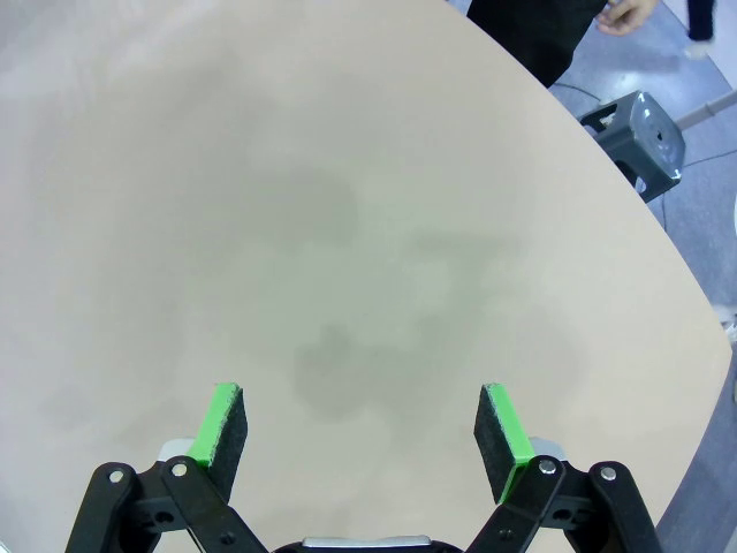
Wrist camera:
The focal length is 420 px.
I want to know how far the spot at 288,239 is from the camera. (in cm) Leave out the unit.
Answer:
25.7
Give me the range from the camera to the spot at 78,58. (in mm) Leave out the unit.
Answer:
235
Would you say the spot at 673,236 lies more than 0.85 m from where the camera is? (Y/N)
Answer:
Y.
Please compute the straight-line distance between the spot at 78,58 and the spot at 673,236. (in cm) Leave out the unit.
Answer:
195.9
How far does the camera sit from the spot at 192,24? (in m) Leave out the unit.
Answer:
0.259
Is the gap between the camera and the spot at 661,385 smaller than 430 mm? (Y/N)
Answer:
Y.
